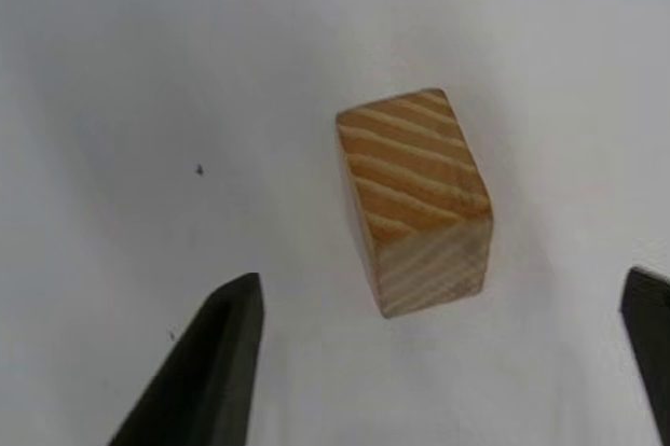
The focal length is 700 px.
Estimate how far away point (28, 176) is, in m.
0.142
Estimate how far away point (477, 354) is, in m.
0.174
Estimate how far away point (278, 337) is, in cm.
16.3
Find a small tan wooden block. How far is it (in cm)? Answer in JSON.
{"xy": [414, 203], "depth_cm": 13.4}
